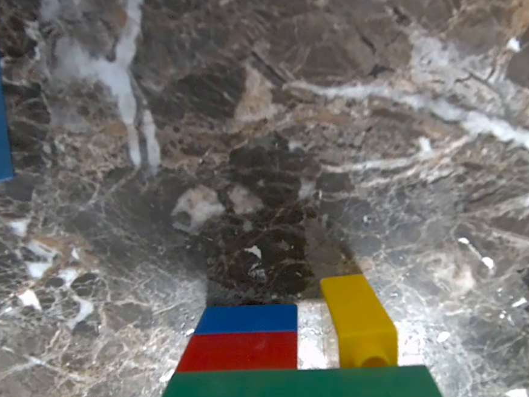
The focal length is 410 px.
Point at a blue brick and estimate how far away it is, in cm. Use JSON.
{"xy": [225, 319], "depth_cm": 12.9}
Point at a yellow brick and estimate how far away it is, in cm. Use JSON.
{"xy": [366, 332], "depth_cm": 10.9}
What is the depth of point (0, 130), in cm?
11.8
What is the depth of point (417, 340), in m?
0.150
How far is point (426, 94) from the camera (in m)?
0.125
